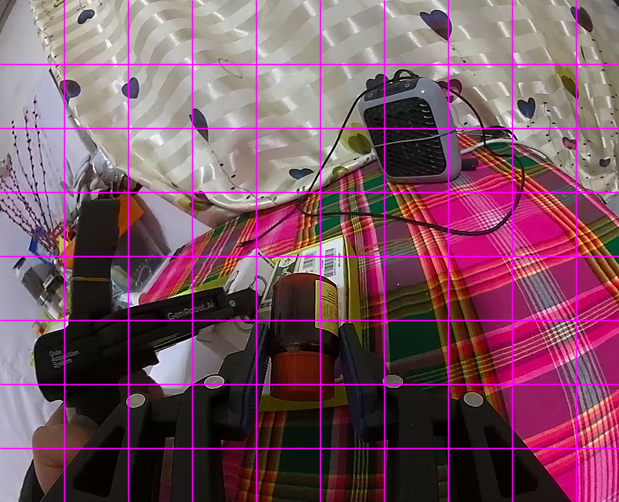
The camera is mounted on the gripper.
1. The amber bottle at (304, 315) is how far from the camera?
111 mm
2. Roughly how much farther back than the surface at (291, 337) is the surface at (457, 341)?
45 mm
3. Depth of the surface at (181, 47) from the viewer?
300 mm
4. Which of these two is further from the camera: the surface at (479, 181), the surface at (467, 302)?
The surface at (479, 181)
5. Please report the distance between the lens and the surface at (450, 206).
261 mm
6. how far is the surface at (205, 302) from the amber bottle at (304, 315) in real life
61 mm
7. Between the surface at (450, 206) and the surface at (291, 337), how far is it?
240 mm
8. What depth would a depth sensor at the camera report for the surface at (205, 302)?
138 mm
